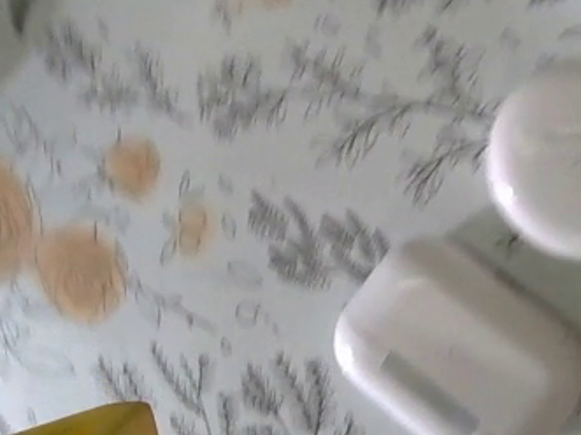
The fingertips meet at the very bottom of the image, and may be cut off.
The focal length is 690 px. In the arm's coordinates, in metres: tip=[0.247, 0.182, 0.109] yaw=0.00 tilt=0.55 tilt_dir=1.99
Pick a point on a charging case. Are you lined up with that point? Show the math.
Charging case: pixel (473, 363)
Spot straight below the gripper: (448, 336)
Gap right in the picture: about 0.006 m
Gap up in the picture: about -0.007 m
Picture right, in the arm's axes = (cos(yaw), sin(yaw)) = (cos(0.00), sin(0.00)) = (1.000, 0.000)
Picture up, in the arm's axes = (-sin(yaw), cos(yaw)) = (0.000, 1.000)
Move = gap right * picture right + gap up * picture up = 0.006 * (1.000, 0.000) + (-0.007) * (0.000, 1.000) = (0.006, -0.007) m
Target = tip + move = (0.247, 0.182) + (0.006, -0.007) = (0.253, 0.175) m
Distance to move = sqrt(0.006^2 + (-0.007)^2) = 0.009 m
Lined up (within 0.02 m)? 0.009 < 0.02, so yes
